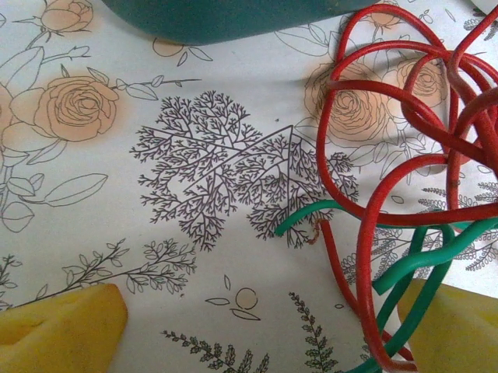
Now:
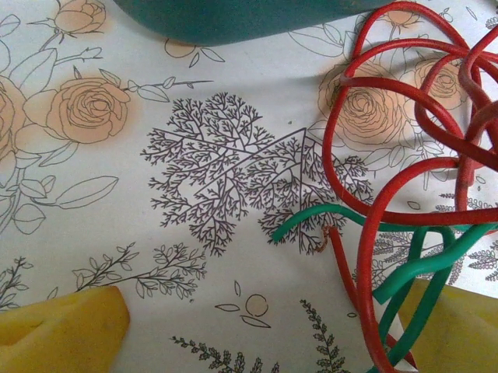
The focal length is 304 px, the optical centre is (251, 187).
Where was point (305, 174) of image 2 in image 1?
[292, 170]
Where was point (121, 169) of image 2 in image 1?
[110, 166]
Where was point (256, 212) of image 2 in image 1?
[245, 207]
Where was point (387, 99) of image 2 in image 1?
[371, 98]
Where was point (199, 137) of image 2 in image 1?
[188, 134]
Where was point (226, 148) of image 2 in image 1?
[214, 145]
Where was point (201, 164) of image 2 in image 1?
[190, 161]
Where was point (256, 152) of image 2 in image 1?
[244, 149]
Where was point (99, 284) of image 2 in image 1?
[90, 280]
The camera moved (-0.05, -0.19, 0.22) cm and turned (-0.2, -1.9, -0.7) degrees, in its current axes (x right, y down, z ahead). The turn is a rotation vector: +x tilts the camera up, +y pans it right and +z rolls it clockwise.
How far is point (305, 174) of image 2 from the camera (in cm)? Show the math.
Match in image 1: (292, 170)
Lens distortion: small
Without the rotation = (292, 170) rotated by (0.2, 1.9, 0.7) degrees = (303, 169)
Parallax in y = 169 − 174 = -5 px, too small to triangulate
Estimated depth ≈ 11.4 cm
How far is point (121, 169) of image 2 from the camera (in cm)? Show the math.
Match in image 1: (110, 166)
Lens distortion: small
Without the rotation = (110, 166) rotated by (0.2, 1.9, 0.7) degrees = (122, 164)
Parallax in y = 164 − 169 = -5 px, too small to triangulate
Estimated depth ≈ 10.4 cm
